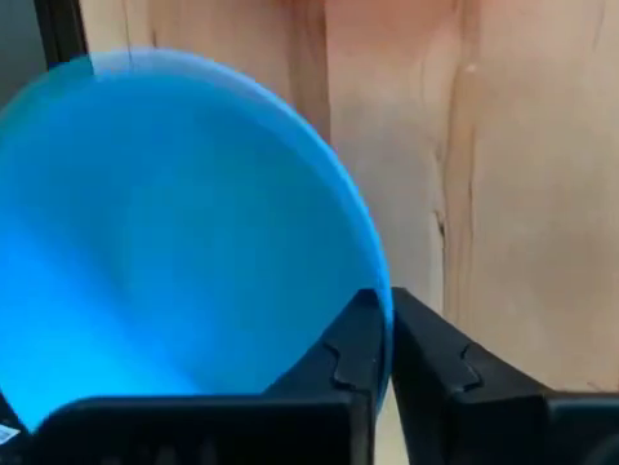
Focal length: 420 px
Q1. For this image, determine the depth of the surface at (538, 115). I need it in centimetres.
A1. 11.0 cm

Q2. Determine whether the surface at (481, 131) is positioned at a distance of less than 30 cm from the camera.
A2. yes

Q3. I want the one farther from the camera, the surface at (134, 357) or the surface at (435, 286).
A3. the surface at (134, 357)

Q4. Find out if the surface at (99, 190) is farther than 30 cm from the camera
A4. no

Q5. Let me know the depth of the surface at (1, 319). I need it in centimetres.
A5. 14.2 cm

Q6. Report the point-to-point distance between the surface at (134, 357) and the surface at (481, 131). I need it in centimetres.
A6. 14.0 cm

